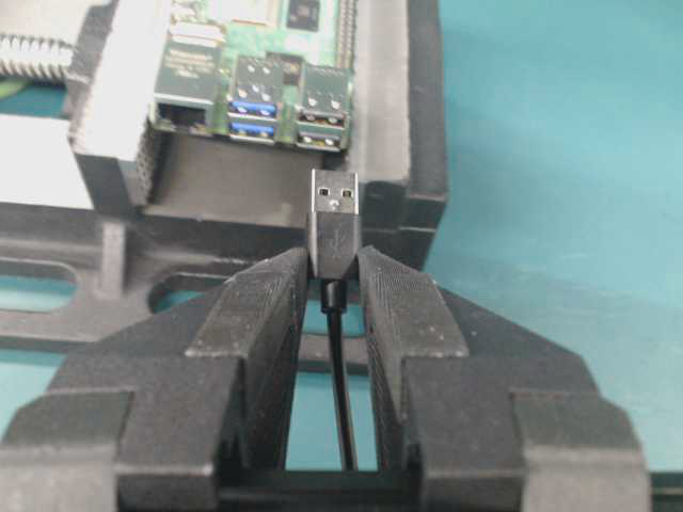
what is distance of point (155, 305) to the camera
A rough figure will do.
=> approx. 22 centimetres
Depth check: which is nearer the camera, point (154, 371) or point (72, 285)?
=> point (154, 371)
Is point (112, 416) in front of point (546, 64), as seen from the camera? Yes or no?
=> yes
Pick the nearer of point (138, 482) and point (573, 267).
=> point (138, 482)
